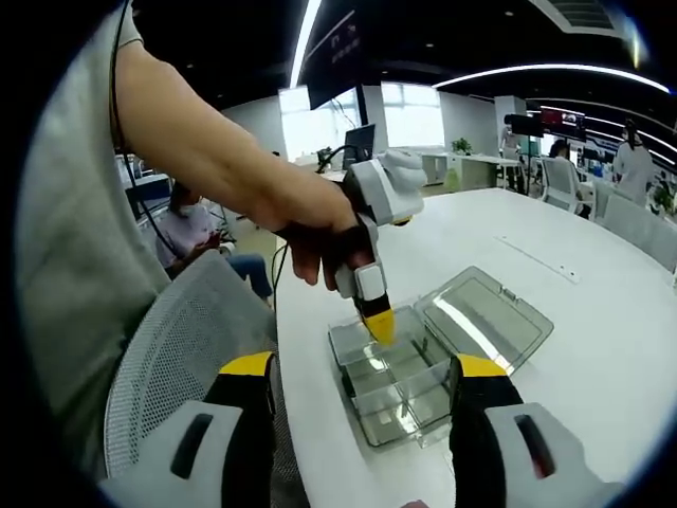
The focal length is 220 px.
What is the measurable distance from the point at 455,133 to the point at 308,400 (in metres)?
5.498

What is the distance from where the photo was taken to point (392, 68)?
299.1 cm

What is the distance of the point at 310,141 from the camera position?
11.597 feet

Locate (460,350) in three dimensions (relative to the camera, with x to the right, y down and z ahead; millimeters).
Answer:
(122, 108, 224)

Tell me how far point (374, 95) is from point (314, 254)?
470.6cm

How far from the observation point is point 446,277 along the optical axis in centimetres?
41.5

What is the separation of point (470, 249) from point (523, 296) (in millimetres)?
206

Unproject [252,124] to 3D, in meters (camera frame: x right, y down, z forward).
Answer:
(-1.869, -2.417, 3.192)

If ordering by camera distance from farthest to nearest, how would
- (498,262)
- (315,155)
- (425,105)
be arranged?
(425,105) > (315,155) > (498,262)

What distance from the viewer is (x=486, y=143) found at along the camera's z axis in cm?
437.2

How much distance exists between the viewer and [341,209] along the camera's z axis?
0.599 ft

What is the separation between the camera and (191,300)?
23.3cm

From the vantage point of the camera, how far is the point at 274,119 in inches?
127.55

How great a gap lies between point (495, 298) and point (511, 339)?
67 mm

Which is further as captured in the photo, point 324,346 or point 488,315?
point 324,346

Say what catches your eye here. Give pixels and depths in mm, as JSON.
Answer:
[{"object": "box", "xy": [407, 391], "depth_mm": 204}]

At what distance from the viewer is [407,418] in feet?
0.634

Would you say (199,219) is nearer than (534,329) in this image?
No
